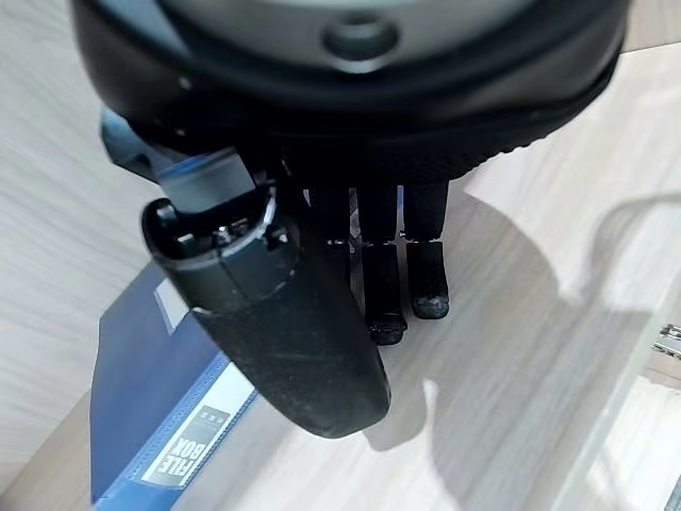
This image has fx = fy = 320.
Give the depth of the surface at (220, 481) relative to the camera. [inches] approx. 6.2 inches
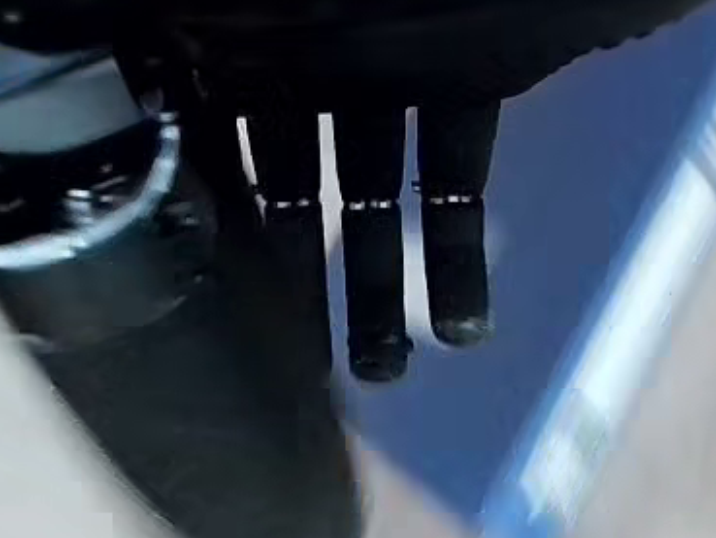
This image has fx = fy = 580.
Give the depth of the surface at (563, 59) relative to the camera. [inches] approx. 2.8 inches
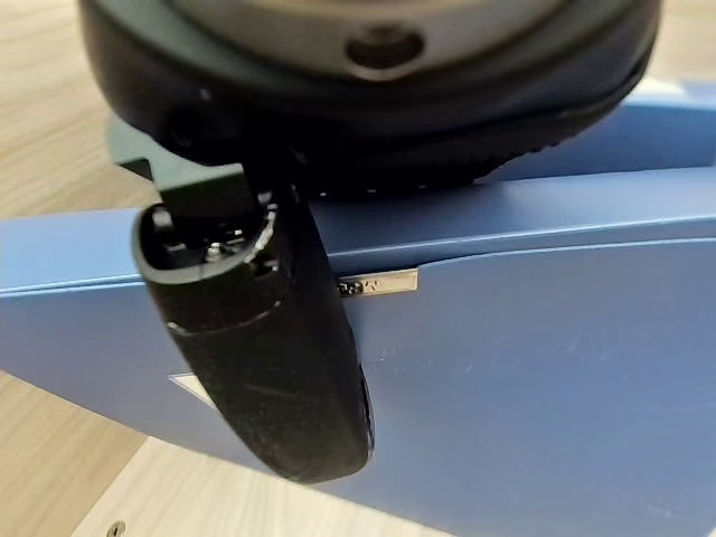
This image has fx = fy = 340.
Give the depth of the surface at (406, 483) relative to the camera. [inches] approx. 6.2 inches
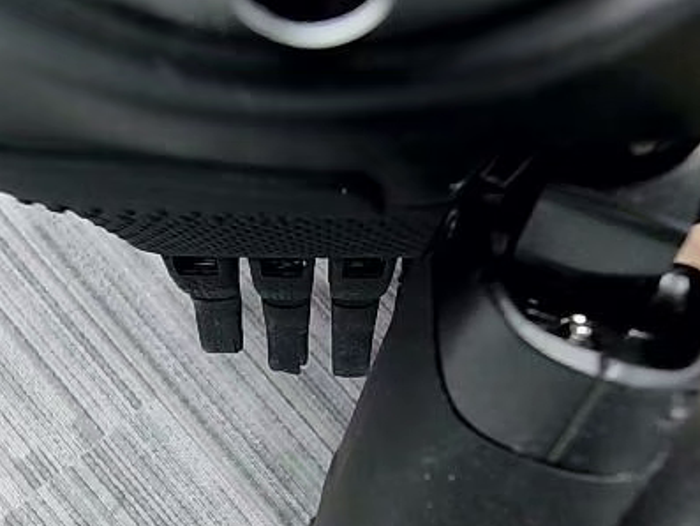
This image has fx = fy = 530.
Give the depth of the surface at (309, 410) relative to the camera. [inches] approx. 23.5 inches
